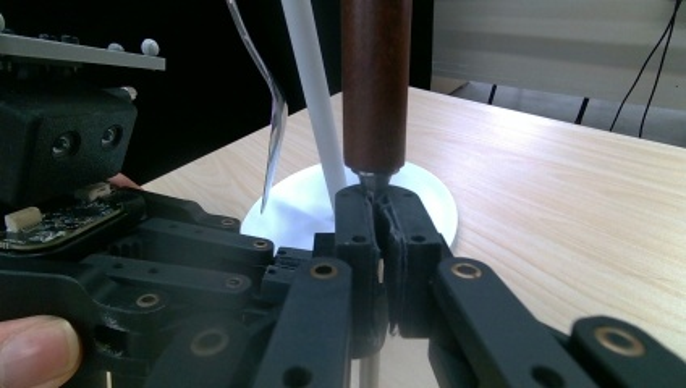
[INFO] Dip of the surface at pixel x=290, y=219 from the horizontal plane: 1°
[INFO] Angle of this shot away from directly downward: 54°
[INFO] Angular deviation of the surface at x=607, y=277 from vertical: 90°
